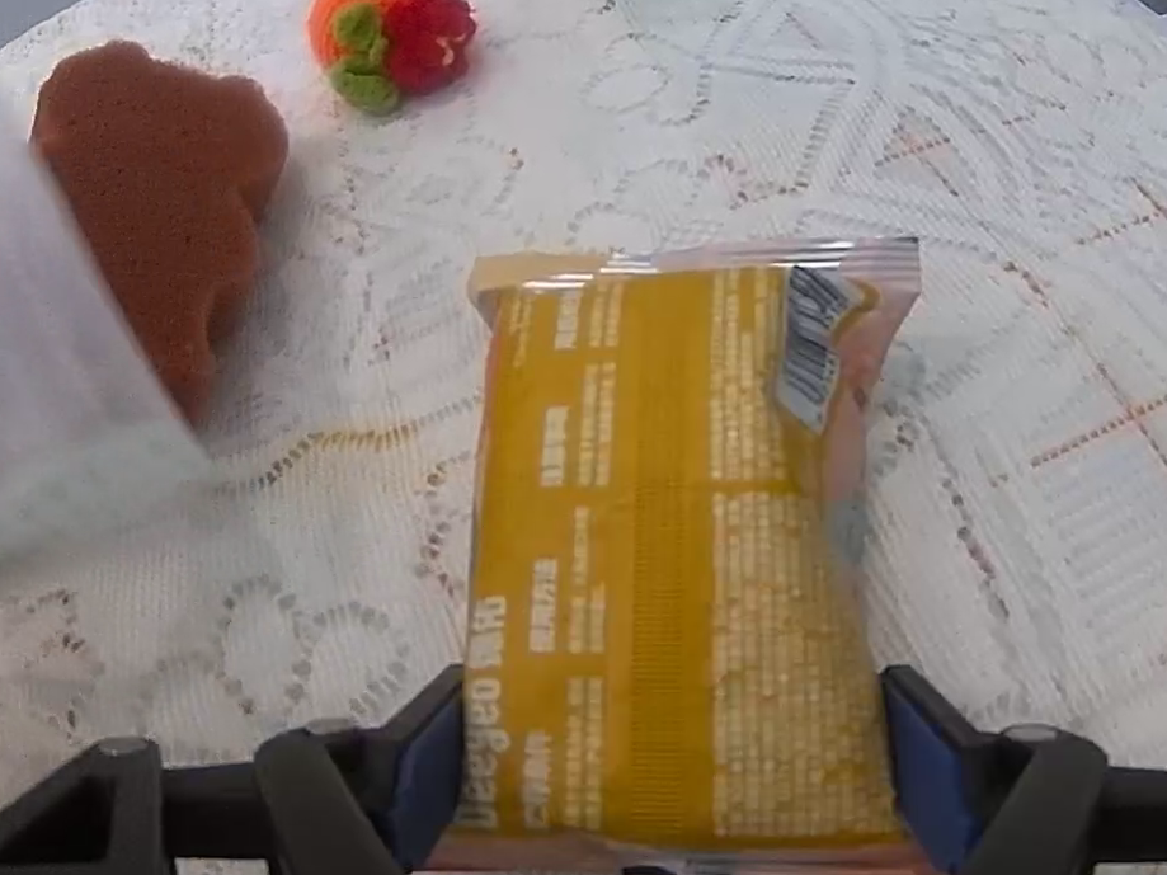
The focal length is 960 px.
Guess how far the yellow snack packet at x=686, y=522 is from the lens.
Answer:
The camera is 12.2 cm from the yellow snack packet at x=686, y=522.
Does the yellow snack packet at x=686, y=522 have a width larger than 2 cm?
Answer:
yes
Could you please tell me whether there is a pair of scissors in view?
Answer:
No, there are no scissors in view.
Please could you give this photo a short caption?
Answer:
Gripper and yellow packet on lace tablecloth
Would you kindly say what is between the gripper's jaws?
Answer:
A yellow packet with a barcode is between the gripper's jaws.
